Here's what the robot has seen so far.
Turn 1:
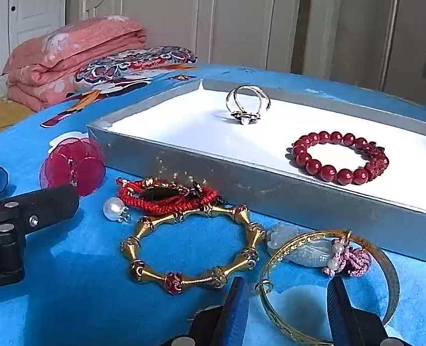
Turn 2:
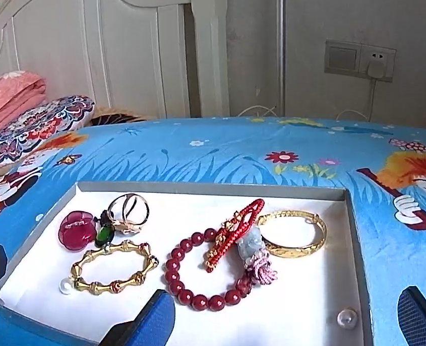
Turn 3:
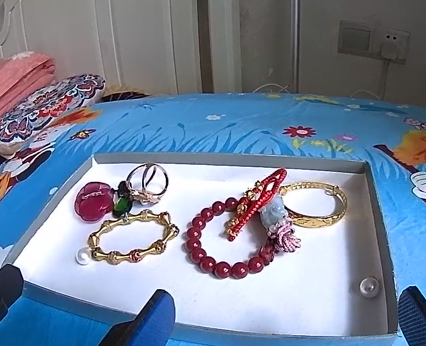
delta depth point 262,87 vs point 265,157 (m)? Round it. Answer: ~0.58 m
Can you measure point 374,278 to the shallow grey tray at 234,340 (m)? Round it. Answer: ~0.10 m
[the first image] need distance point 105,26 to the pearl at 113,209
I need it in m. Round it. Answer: ~1.20 m
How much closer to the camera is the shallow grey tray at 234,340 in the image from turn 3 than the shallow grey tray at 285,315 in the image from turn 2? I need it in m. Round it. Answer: 0.04 m
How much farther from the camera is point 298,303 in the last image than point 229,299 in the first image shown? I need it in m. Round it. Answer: 0.09 m
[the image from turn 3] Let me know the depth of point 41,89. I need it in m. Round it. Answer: ~0.89 m
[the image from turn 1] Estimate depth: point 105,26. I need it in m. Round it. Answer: ~1.12 m
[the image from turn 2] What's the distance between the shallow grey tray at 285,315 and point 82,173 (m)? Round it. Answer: ~0.35 m
